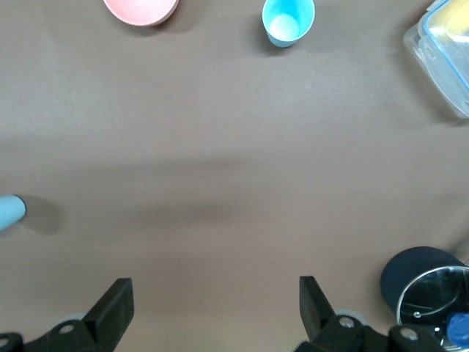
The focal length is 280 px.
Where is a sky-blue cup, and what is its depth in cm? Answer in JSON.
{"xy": [12, 205], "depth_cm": 57.3}
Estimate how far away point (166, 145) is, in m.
0.554
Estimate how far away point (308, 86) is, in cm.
51.2
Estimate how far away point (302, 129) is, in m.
0.527
